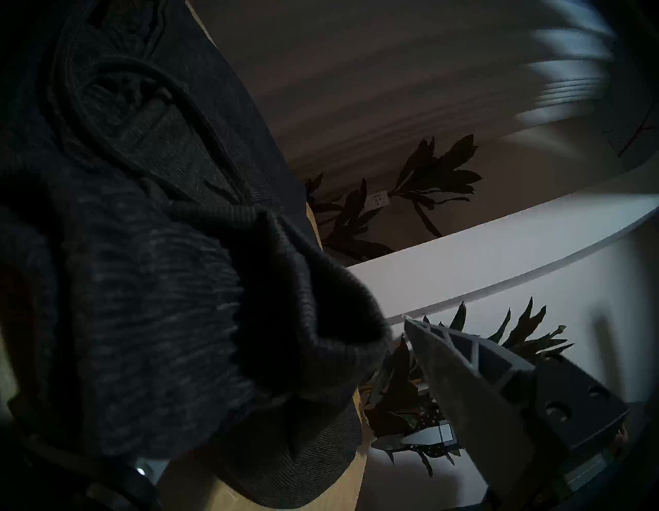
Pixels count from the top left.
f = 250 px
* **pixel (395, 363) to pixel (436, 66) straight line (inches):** 46.7
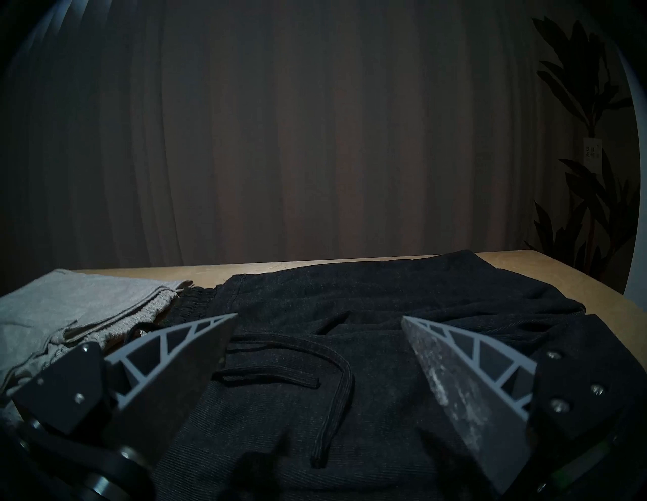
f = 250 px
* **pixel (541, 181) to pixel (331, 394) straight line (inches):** 49.3
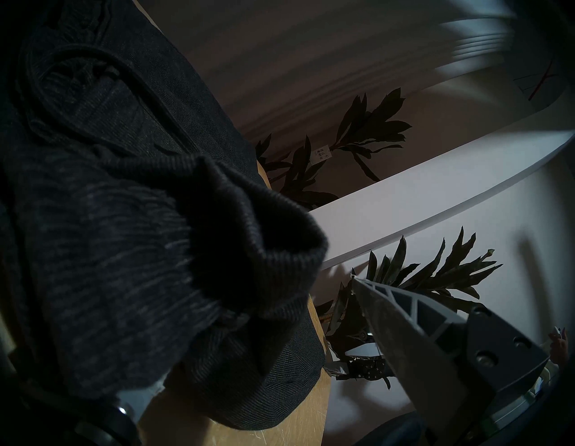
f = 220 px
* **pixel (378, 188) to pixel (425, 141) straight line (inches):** 35.0
